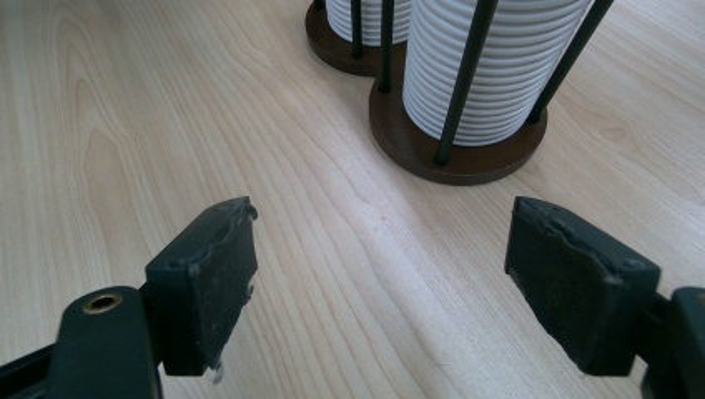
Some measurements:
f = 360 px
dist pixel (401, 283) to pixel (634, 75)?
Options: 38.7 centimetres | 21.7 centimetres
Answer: 21.7 centimetres
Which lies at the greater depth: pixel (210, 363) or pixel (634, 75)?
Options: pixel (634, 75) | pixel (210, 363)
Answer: pixel (634, 75)
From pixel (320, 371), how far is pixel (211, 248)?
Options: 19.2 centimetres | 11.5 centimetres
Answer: 11.5 centimetres
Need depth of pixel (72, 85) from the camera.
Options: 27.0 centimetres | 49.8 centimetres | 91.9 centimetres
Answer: 27.0 centimetres
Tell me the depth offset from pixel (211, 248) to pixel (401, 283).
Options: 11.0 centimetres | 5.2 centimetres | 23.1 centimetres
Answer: 11.0 centimetres
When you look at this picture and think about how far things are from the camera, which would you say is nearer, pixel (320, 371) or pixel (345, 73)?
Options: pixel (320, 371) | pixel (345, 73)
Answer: pixel (320, 371)
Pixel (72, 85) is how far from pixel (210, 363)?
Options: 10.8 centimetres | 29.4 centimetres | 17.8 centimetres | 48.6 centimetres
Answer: 29.4 centimetres
